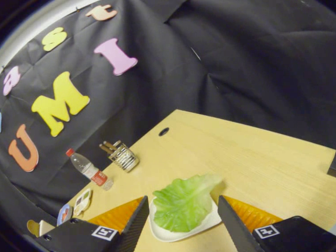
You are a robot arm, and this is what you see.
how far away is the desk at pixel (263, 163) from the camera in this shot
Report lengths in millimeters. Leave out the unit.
197
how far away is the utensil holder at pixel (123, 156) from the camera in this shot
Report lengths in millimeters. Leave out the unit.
488
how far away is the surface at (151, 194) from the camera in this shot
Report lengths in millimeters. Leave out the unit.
310
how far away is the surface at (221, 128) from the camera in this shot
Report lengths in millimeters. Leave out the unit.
360
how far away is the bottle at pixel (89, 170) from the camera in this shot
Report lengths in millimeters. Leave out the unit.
453
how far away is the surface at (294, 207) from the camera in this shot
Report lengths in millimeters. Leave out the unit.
99
